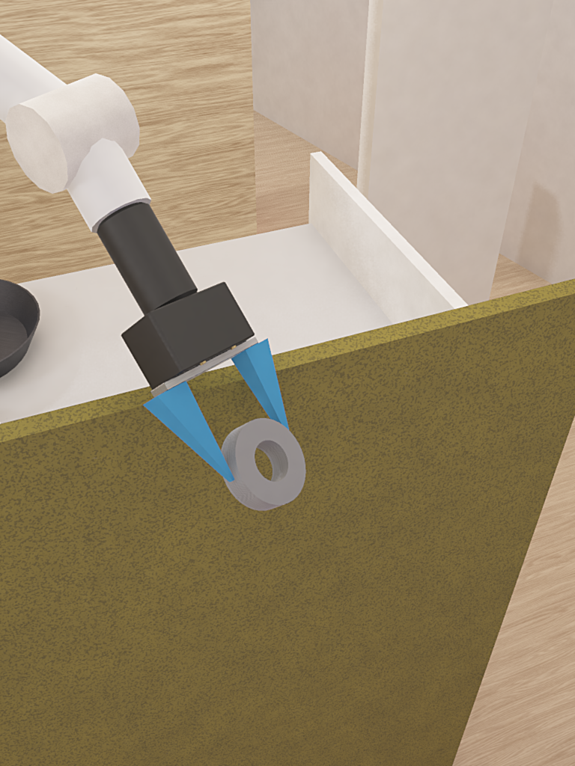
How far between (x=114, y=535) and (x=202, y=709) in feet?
1.248

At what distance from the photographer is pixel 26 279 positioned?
1656 mm

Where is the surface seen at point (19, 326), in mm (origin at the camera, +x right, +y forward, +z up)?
(-402, 1165, 85)

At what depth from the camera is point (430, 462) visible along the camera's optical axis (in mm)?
799

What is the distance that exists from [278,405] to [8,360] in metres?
0.589

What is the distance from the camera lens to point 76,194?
0.560m

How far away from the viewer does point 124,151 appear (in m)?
0.582

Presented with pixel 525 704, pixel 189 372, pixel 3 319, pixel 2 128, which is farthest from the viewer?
pixel 525 704

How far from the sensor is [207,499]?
70.2cm

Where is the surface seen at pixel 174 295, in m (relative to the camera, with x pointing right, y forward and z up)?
(-0.082, 0.558, 0.063)

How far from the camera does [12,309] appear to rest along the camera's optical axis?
118.3cm

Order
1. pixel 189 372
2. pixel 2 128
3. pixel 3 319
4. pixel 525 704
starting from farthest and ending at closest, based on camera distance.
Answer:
1. pixel 525 704
2. pixel 2 128
3. pixel 3 319
4. pixel 189 372

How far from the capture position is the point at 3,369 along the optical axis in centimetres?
107.0

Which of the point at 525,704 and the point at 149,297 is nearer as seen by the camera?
the point at 149,297

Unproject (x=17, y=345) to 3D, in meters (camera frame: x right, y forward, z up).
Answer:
(-0.394, 1.131, 0.054)

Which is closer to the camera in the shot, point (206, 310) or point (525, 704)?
point (206, 310)

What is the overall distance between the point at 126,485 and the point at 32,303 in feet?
1.936

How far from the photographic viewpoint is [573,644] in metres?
1.662

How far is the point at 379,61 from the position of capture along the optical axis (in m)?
1.481

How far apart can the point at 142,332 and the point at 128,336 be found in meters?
0.017

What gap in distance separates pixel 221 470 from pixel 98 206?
20.8cm

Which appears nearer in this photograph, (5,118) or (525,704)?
(5,118)

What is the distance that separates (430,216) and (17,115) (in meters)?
1.345
